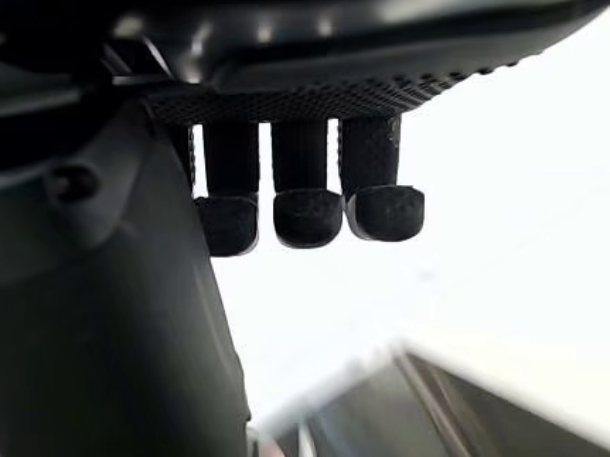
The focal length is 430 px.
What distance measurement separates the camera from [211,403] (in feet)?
0.22

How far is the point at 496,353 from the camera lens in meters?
0.23

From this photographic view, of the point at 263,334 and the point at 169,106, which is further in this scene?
the point at 263,334

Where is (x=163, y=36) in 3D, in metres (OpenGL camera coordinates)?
(-0.017, 0.023, -0.049)

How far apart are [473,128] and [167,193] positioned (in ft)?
1.54

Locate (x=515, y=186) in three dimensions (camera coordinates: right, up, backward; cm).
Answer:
(21.9, 4.4, -46.6)

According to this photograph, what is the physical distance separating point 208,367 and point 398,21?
2.17 inches

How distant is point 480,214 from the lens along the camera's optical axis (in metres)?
0.46

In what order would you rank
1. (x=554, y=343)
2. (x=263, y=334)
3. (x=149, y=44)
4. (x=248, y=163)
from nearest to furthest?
(x=149, y=44) → (x=248, y=163) → (x=554, y=343) → (x=263, y=334)

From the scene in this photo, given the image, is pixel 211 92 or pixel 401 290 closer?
pixel 211 92

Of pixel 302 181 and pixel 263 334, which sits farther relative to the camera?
pixel 263 334

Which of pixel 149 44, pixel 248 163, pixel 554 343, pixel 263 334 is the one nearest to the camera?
pixel 149 44

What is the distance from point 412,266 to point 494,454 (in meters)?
0.25

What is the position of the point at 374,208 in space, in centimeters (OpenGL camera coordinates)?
(2.0, 0.6, -12.4)

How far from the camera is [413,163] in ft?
1.54

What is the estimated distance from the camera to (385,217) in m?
0.12

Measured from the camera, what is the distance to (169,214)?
60 millimetres

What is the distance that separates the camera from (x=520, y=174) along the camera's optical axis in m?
0.47

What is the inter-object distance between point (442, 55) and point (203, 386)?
5.9cm

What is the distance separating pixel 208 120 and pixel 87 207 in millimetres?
42

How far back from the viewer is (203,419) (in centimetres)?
6.4

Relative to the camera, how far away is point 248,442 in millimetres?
89

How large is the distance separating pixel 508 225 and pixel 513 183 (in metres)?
0.05
